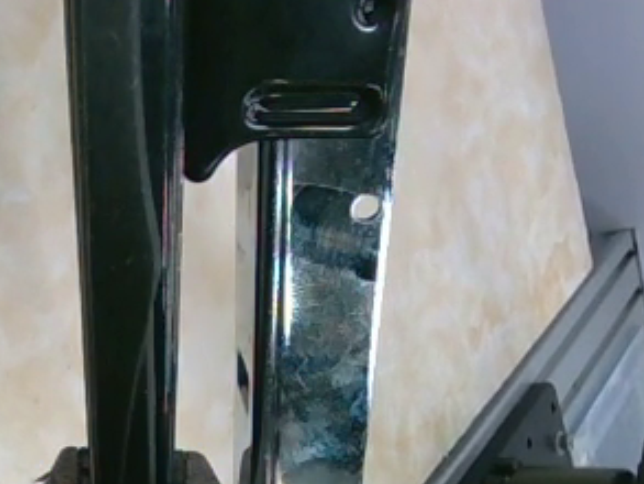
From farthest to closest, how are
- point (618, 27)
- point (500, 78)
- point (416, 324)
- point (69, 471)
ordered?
1. point (618, 27)
2. point (500, 78)
3. point (416, 324)
4. point (69, 471)

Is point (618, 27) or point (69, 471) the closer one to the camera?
point (69, 471)

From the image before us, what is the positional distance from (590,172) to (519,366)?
9.21 inches

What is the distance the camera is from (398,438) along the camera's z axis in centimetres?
42.7

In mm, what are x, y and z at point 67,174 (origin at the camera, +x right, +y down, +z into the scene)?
(-75, -20, 276)

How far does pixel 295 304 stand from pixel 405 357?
1.106 ft

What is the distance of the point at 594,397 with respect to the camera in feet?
2.106

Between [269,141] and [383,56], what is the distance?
1.3cm

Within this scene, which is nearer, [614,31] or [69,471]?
[69,471]

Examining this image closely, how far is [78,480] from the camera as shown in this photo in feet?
0.397

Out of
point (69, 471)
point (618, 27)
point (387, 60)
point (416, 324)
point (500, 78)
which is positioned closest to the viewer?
point (387, 60)

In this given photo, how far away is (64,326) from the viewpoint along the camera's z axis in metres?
0.267

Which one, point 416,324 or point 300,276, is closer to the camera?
point 300,276

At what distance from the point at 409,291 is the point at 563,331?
189mm

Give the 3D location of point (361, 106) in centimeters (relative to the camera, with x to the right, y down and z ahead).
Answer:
(0.3, -1.3, 9.9)

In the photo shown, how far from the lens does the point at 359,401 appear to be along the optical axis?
0.384 ft

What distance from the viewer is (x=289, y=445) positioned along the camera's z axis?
117 millimetres

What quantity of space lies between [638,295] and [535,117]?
203 millimetres

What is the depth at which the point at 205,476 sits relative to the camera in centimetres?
12.8

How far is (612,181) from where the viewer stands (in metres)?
0.731

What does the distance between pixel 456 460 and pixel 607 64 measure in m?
0.343

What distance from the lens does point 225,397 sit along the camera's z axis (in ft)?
1.042

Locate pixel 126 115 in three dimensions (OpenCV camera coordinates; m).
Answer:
(-0.017, -0.011, 0.083)
